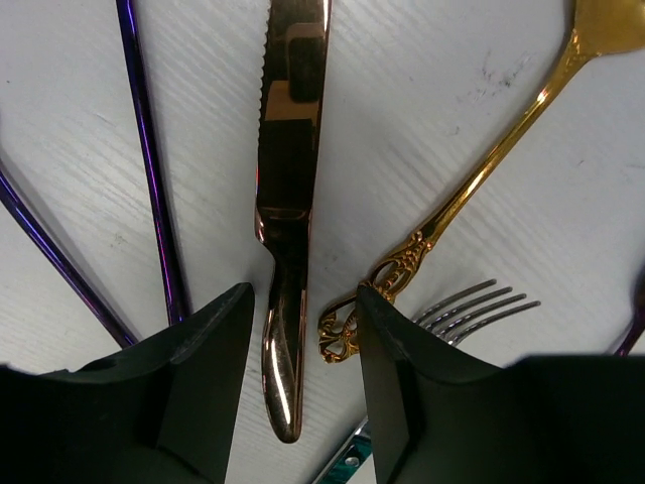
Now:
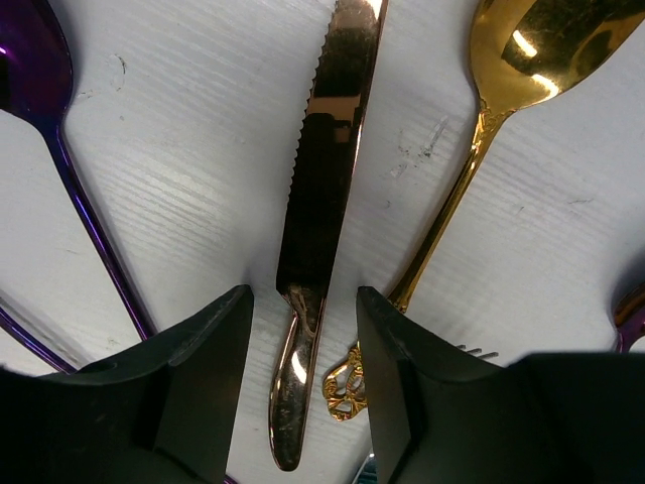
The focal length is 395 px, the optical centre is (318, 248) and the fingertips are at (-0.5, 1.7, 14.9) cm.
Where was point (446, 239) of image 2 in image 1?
[498, 182]
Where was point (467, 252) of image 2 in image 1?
[514, 200]
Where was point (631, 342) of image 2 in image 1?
[637, 335]
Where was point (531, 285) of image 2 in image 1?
[567, 249]
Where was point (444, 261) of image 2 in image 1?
[485, 204]
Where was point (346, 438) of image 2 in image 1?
[338, 389]
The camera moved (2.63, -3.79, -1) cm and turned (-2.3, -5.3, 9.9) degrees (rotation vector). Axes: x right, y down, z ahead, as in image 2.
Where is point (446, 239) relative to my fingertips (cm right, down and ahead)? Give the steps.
Match in image 1: (498, 182)
Lens distortion: small
With the camera's turn undone = (498, 182) rotated by (2.3, 5.3, -9.9) degrees = (529, 127)
Disparity in y = 127 − 239 = -112 px
Pixels from centre = 127 − 248 = -121 px
Depth = (focal length × move down − pixels from centre × move ahead) / disparity = (395 × (-3.79) − (-121) × (-1)) / (-112) = (-1497.05 − 121) / (-112) = -1618.05 / (-112) = 14.4 cm
Right of the camera = (x − centre x) × depth / focal length = (446 − 318) × 14.4 / 395 = 4.7 cm
Down from the camera = (y − centre y) × depth / focal length = (239 − 248) × 14.4 / 395 = -0.3 cm
From the fingertips = (right, down, depth) − fingertips = (4.7, -0.3, 14.4) − (-0.5, 1.7, 14.9) = (5.2, -2.0, -0.5) cm
Between the fingers? no
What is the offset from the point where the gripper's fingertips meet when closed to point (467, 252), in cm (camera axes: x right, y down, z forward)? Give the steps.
Match in image 1: (514, 200)
Lens distortion: small
With the camera's turn undone = (514, 200) rotated by (2.3, 5.3, -9.9) degrees = (550, 143)
Disparity in y = 143 − 252 = -109 px
Pixels from centre = 143 − 248 = -105 px
Depth = (focal length × move down − pixels from centre × move ahead) / disparity = (395 × (-3.79) − (-105) × (-1)) / (-109) = (-1497.05 − 105) / (-109) = -1602.05 / (-109) = 14.7 cm
Right of the camera = (x − centre x) × depth / focal length = (467 − 318) × 14.7 / 395 = 5.5 cm
Down from the camera = (y − centre y) × depth / focal length = (252 − 248) × 14.7 / 395 = 0.1 cm
From the fingertips = (right, down, depth) − fingertips = (5.5, 0.1, 14.7) − (-0.5, 1.7, 14.9) = (6.0, -1.6, -0.2) cm
Between the fingers? no
